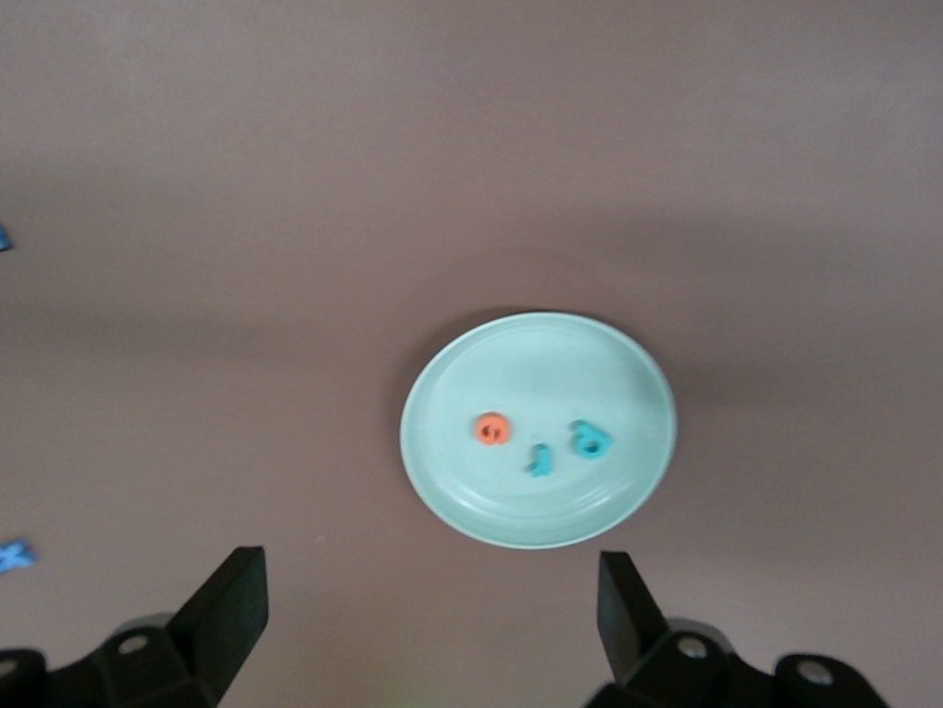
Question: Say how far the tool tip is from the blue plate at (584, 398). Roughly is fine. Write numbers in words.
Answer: twenty-eight centimetres

